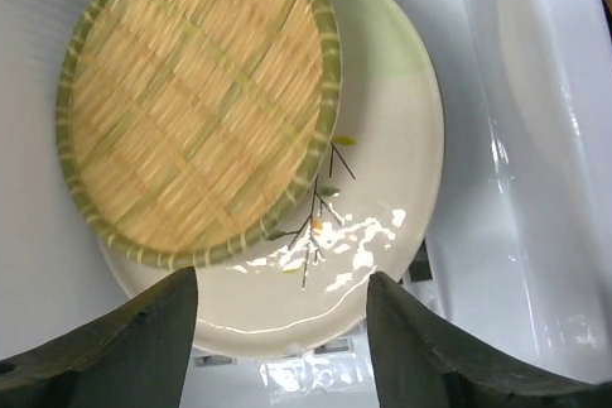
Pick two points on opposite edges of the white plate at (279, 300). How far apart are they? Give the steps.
Physical span ≈ 17.6 cm
Edge pixels: (275, 355), (398, 6)
Span in the image = √((398 - 275)² + (355 - 6)²) = 370 px
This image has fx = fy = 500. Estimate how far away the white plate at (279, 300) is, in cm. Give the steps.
Depth = focal length × physical span / span in the image = 500 × 17.6 / 370 = 23.8 cm
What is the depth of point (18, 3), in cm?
28.4
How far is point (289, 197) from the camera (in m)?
0.229
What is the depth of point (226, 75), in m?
0.251
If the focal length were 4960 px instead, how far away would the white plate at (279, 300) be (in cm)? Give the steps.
Depth = focal length × physical span / span in the image = 4960 × 17.6 / 370 = 235.9 cm
